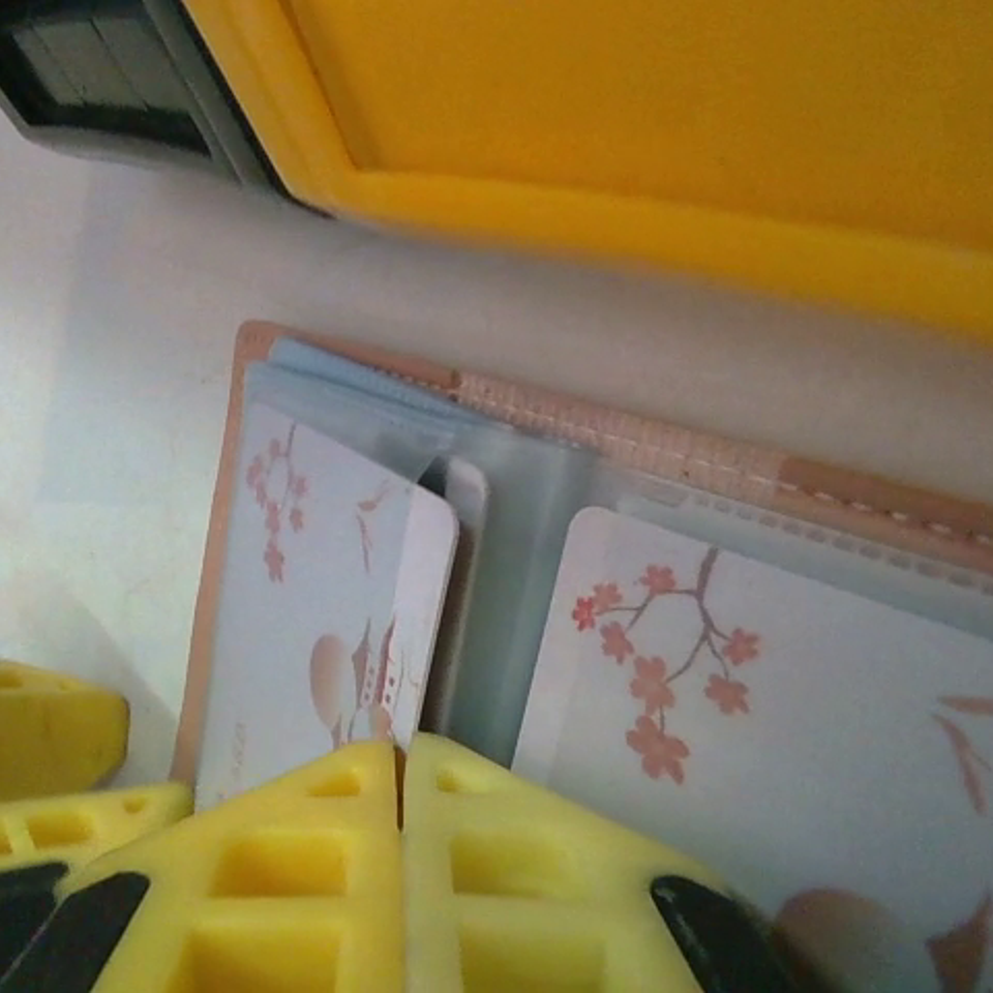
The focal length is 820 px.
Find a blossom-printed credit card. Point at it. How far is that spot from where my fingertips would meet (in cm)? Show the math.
Where the fingertips would meet: at (400, 787), depth ≈ 9.4 cm
Blossom-printed credit card: at (840, 749), depth ≈ 6.9 cm
Ahead = object depth - fingertip depth = 6.9 - 9.4 = -2.5 cm
Right of the fingertips ≈ 3.7 cm
Down from the fingertips ≈ -1.2 cm
Distance = sqrt(ahead^2 + right^2 + down^2) = sqrt((-2.5)^2 + 3.7^2 + (-1.2)^2) = 4.6 cm
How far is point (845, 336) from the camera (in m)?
0.075
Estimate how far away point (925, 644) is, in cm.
6.6
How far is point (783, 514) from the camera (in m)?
0.078
